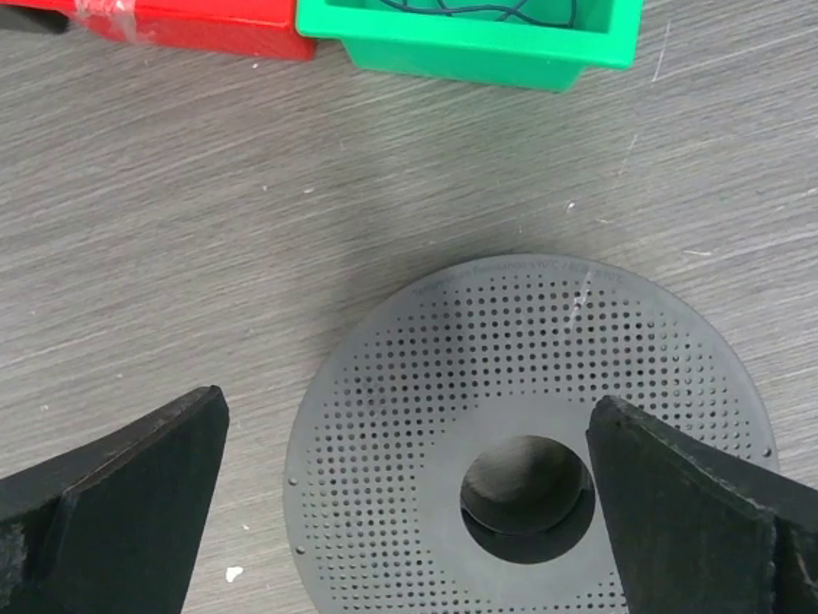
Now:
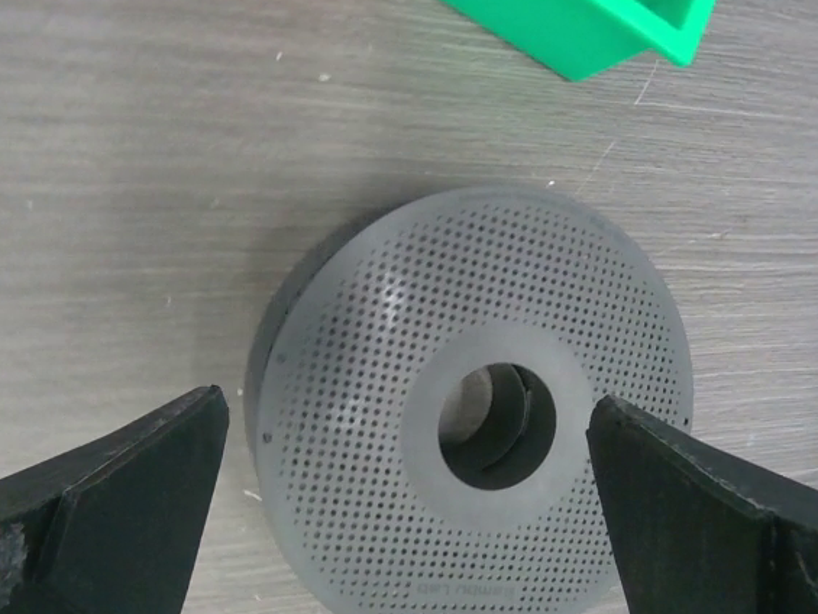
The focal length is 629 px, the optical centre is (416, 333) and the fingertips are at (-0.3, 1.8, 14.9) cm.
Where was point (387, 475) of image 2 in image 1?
[420, 566]
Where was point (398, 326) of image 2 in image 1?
[391, 429]
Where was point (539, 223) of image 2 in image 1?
[509, 290]
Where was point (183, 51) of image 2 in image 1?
[189, 217]
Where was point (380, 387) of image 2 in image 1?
[388, 488]
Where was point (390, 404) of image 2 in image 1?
[403, 502]
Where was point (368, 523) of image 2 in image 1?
[414, 611]
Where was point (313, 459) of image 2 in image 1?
[345, 563]
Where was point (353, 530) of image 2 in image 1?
out of view
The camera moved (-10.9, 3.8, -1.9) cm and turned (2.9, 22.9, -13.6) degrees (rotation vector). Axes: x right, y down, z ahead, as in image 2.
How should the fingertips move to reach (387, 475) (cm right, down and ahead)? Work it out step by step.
Match in image 1: (420, 566)
Lens distortion: small
With the camera's turn undone = (420, 566) rotated by (-2.9, -22.9, 13.6) degrees = (85, 591)
Parallax in x = 85 − 387 = -302 px
Pixels from centre = 85 − 416 = -331 px
Depth = (focal length × move right − pixels from centre × move ahead) / parallax = (629 × (-10.9) − (-331) × (-1.9)) / (-302) = (-6856.1 − 628.9) / (-302) = -7485 / (-302) = 24.8 cm
Right of the camera = (x − centre x) × depth / focal length = (387 − 416) × 24.8 / 629 = -1.1 cm
Down from the camera = (y − centre y) × depth / focal length = (475 − 333) × 24.8 / 629 = 5.6 cm
From the fingertips = (right, down, depth) − fingertips = (-1.1, 5.6, 24.8) − (-0.3, 1.8, 14.9) = (-0.8, 3.8, 9.9) cm
Would closing now pinch that exact spot? no
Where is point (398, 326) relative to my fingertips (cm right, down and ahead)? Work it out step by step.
Match in image 1: (391, 429)
Lens distortion: small
With the camera's turn undone = (391, 429) rotated by (-2.9, -22.9, 13.6) degrees = (91, 433)
Parallax in x = 91 − 398 = -307 px
Pixels from centre = 91 − 416 = -325 px
Depth = (focal length × move right − pixels from centre × move ahead) / parallax = (629 × (-10.9) − (-325) × (-1.9)) / (-307) = (-6856.1 − 617.5) / (-307) = -7473.6 / (-307) = 24.3 cm
Right of the camera = (x − centre x) × depth / focal length = (398 − 416) × 24.3 / 629 = -0.7 cm
Down from the camera = (y − centre y) × depth / focal length = (326 − 333) × 24.3 / 629 = -0.3 cm
From the fingertips = (right, down, depth) − fingertips = (-0.7, -0.3, 24.3) − (-0.3, 1.8, 14.9) = (-0.4, -2.1, 9.4) cm
Would closing now pinch that exact spot? no
